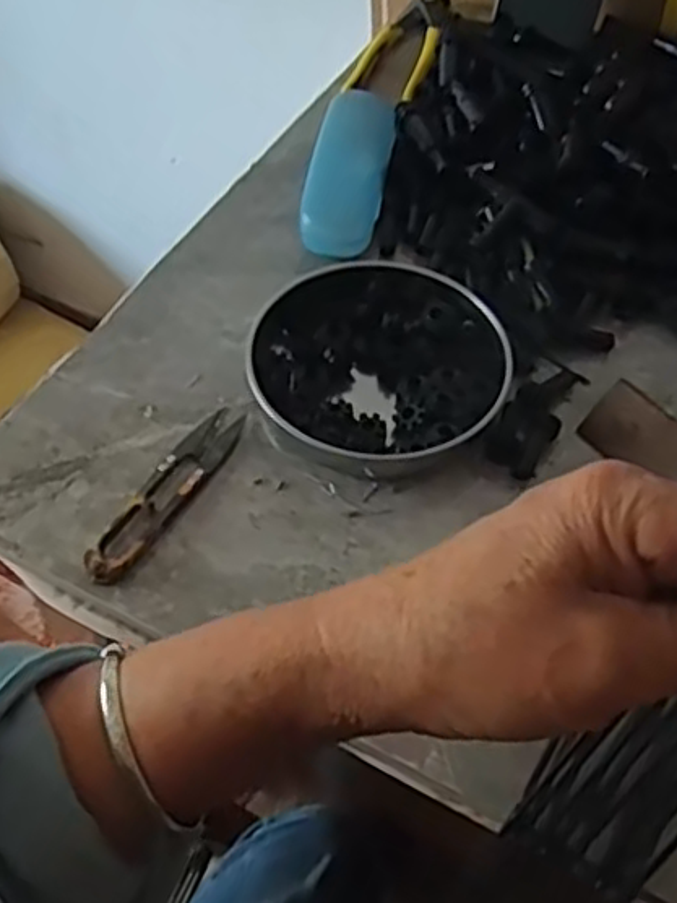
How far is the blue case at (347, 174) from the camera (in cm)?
60.9
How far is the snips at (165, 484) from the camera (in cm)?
45.9
